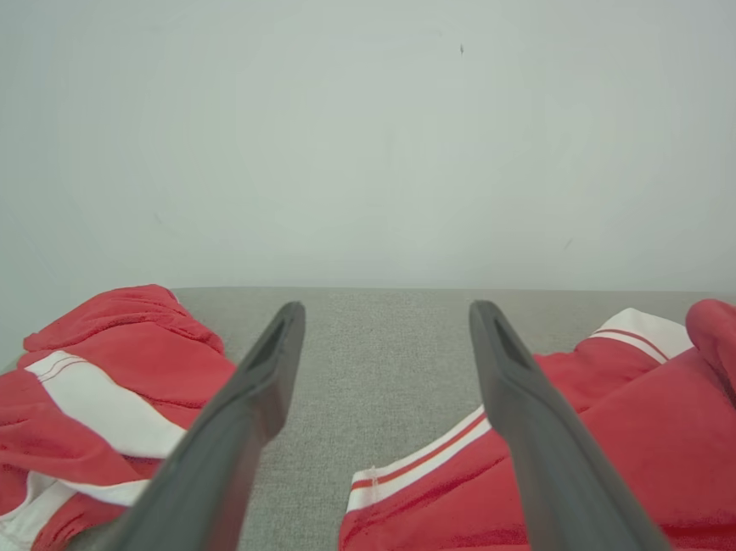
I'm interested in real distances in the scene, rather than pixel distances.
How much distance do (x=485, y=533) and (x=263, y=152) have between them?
501 mm

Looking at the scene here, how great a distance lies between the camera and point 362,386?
285 mm

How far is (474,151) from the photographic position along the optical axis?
0.538 metres

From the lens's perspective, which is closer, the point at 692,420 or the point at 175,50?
the point at 692,420

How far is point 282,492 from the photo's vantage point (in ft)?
0.697

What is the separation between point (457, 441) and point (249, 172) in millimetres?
453

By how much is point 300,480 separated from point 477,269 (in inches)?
17.65

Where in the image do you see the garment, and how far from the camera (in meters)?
(646, 438), 0.205 meters

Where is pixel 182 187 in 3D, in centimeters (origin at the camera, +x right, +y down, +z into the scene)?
(-24.8, -11.8, 56.5)

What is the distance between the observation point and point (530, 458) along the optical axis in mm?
69

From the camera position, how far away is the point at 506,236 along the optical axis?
0.581 metres

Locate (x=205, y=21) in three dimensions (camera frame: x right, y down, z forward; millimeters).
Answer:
(-188, -296, 493)

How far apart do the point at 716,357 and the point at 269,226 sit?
20.02 inches

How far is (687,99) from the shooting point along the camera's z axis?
507 mm

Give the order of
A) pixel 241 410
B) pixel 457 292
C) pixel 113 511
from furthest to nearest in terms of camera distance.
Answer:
pixel 457 292 > pixel 113 511 > pixel 241 410

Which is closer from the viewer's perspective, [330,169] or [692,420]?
[692,420]

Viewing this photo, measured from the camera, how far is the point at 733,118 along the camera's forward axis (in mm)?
513

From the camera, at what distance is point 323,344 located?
0.335 metres
